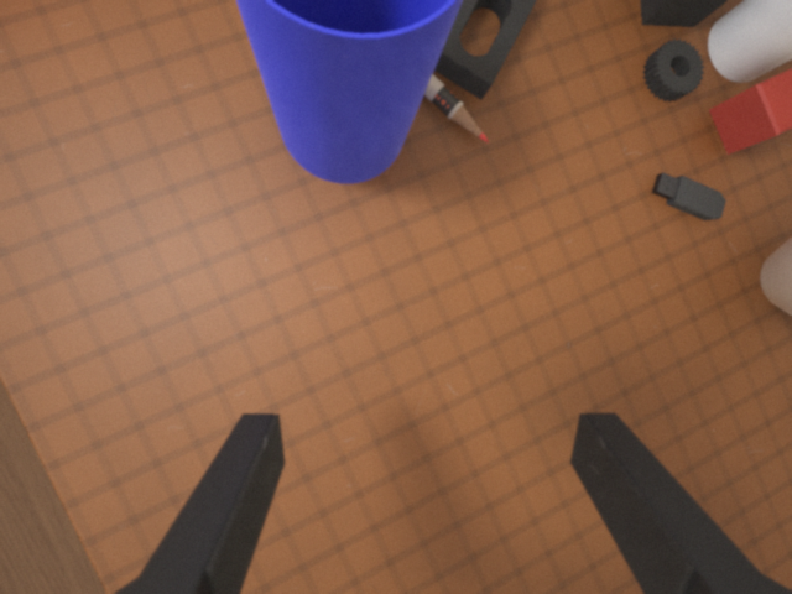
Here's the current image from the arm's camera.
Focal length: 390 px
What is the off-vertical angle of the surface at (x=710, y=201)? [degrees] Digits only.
90
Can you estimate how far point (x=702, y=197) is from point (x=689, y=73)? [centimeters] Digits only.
7.3
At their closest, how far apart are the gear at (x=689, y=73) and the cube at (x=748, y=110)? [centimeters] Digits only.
1.8
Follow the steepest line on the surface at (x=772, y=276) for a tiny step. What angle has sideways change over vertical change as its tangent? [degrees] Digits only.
32
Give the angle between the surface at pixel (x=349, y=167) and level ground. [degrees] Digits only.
90
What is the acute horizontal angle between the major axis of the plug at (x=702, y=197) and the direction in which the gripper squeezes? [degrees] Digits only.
19
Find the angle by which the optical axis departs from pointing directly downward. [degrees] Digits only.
9
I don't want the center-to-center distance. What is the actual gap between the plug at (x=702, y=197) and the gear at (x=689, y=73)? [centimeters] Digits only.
4.6
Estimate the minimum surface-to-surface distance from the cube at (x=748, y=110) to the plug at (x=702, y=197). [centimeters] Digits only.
2.8
